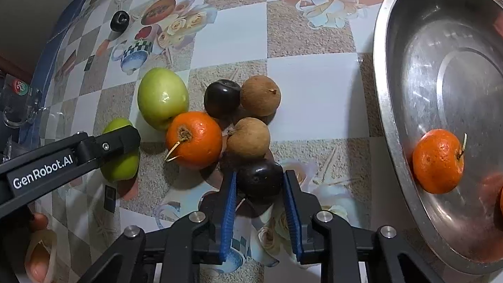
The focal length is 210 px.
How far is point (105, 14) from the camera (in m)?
0.26
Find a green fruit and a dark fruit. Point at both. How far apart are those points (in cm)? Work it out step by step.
Green fruit: at (162, 91), depth: about 13.4 cm
Dark fruit: at (222, 96), depth: about 13.3 cm
Offset in the image plane: about 4.2 cm
Depth offset = 13.4 - 13.3 = 0.1 cm
Distance = sqrt(offset in the image plane^2 + depth offset^2) = sqrt(4.2^2 + 0.1^2) = 4.2 cm
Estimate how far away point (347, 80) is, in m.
0.14
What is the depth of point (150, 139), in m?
0.17
